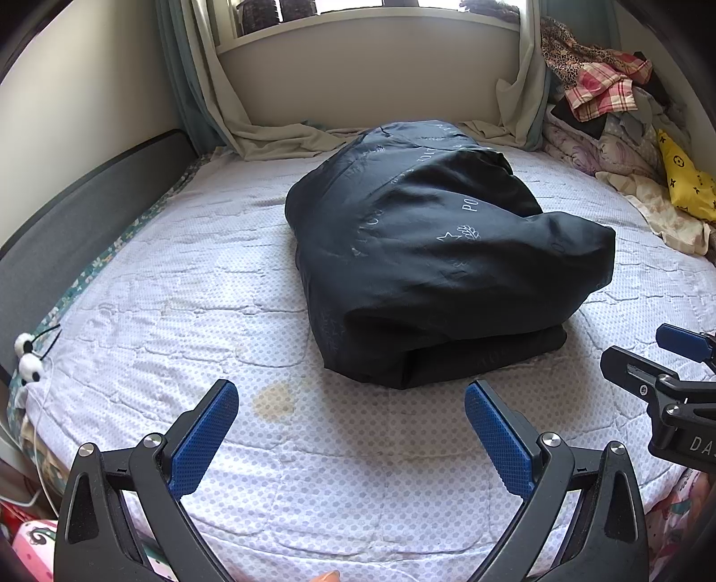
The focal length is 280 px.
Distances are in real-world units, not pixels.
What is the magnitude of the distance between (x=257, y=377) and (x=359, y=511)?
14.3 centimetres

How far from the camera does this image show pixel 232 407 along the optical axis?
0.10 metres

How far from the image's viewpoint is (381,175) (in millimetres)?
231

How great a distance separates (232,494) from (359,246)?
20.7 cm

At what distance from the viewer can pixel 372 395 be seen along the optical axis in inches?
8.26

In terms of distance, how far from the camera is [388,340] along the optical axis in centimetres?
17.0

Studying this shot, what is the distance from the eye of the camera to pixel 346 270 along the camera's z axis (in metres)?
0.18

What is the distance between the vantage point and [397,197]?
20.2 cm

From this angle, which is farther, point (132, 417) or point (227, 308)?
point (227, 308)

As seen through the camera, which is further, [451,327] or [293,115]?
[293,115]

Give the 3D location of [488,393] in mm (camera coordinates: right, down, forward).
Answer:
(52, 33, 90)

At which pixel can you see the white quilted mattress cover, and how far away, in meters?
(179,287), 0.356 meters

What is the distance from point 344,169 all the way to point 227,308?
20.8 cm

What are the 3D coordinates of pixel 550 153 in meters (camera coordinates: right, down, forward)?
(0.715, -0.539, 0.678)

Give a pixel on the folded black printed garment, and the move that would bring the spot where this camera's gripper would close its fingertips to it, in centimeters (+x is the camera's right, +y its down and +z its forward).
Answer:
(430, 251), offset (5.1, -6.8, 3.7)

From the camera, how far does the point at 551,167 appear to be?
559 millimetres

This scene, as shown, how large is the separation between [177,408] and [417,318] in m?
0.22

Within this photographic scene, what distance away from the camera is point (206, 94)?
0.70m
